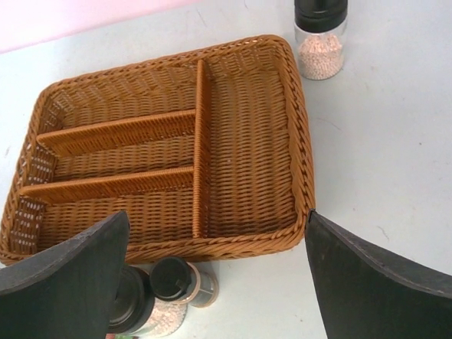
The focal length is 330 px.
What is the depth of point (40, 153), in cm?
49.3
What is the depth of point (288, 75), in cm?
41.1
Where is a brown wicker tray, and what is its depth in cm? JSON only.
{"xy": [167, 139], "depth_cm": 48.7}
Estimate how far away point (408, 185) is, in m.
0.38
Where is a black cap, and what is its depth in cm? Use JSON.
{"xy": [320, 14], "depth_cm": 38.5}
